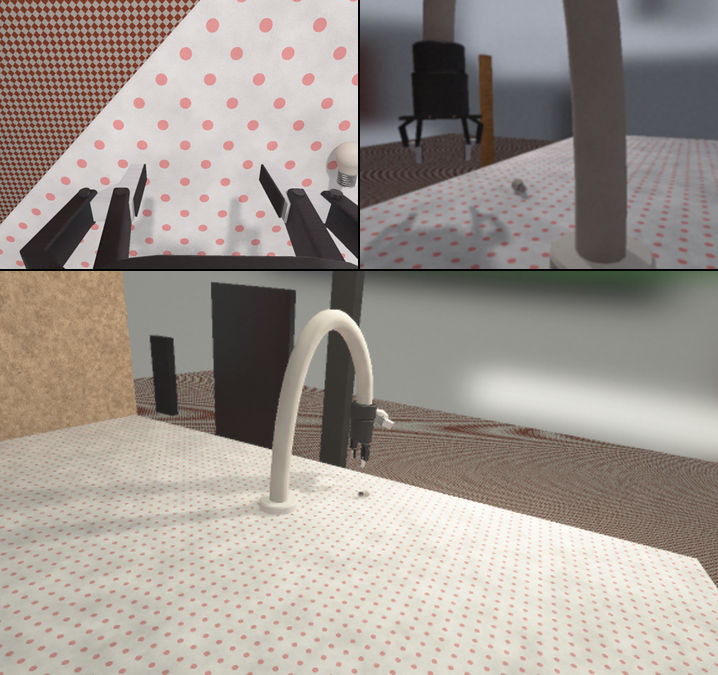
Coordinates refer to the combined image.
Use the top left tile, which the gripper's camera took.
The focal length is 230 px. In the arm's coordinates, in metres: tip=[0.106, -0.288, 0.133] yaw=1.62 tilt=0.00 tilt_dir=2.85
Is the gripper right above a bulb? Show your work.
Bulb: pixel (347, 163)
Where the gripper would land: (197, 132)
Offset right in the picture ≈ 0.105 m
Offset up in the picture ≈ -0.017 m
Picture right, in the arm's axes = (cos(yaw), sin(yaw)) = (cos(1.62), sin(1.62)) = (-0.049, 0.999)
Picture up, in the arm's axes = (-sin(yaw), cos(yaw)) = (-0.999, -0.049)
Move = offset right × picture right + offset up × picture up = 0.105 × (-0.049, 0.999) + (-0.017) × (-0.999, -0.049) = (0.012, 0.106) m
Goal = tip + move = (0.106, -0.288) + (0.012, 0.106) = (0.118, -0.182) m
Distance to move = √(0.012² + 0.106²) = 0.107 m
Lined up (within 0.02 m)? 0.107 ≥ 0.02, so no
